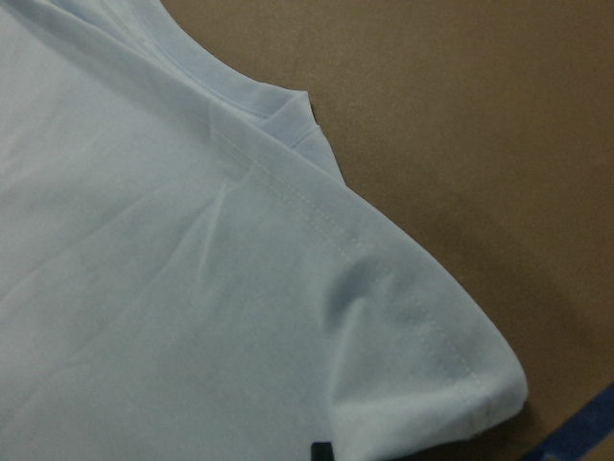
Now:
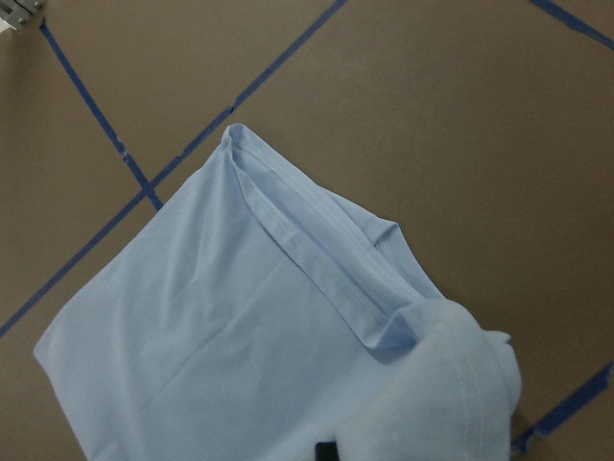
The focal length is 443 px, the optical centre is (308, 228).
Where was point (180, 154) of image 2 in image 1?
out of view
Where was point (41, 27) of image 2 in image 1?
out of view
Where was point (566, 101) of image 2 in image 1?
out of view
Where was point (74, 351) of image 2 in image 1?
out of view
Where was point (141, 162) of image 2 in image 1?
out of view
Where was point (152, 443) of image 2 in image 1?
out of view
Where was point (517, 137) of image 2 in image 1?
out of view
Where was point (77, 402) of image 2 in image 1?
out of view
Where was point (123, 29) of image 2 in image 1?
out of view
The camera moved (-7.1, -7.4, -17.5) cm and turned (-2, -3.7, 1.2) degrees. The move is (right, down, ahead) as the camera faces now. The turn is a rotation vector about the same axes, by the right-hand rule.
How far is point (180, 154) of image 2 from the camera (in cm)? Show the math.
Match in image 1: out of view, so can't triangulate
Depth by eye: about 48.2 cm
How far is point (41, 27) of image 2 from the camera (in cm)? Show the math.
Match in image 1: out of view, so can't triangulate
Depth by eye: about 62.8 cm
